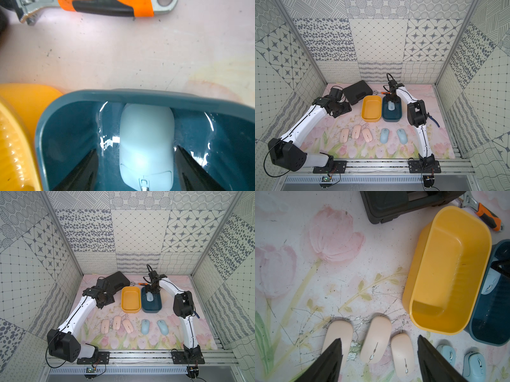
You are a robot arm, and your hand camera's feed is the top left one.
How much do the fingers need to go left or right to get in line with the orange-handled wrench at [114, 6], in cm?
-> left: 2.0 cm
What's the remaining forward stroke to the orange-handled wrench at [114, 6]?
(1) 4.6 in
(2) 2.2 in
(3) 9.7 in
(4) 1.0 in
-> (2) 2.2 in
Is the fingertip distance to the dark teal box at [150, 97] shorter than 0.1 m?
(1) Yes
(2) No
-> (1) Yes
